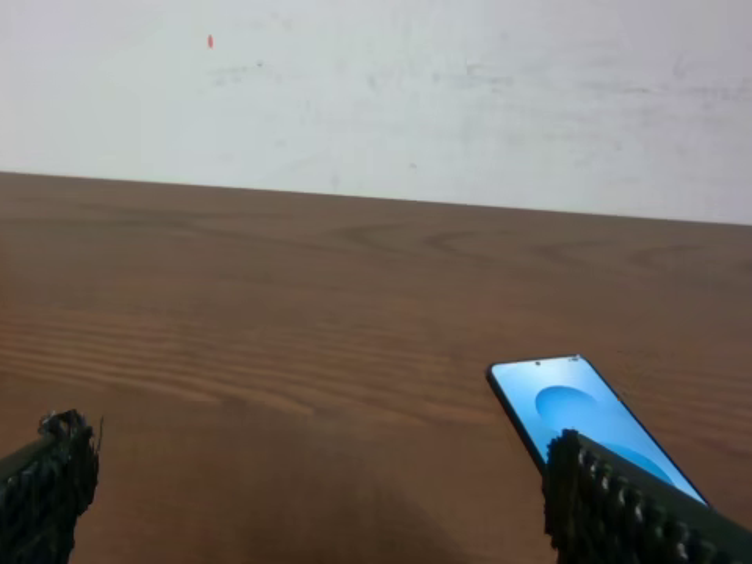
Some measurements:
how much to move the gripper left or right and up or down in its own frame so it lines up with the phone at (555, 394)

right by 15.5 cm, then down by 14.0 cm

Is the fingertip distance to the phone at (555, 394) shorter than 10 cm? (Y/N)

N

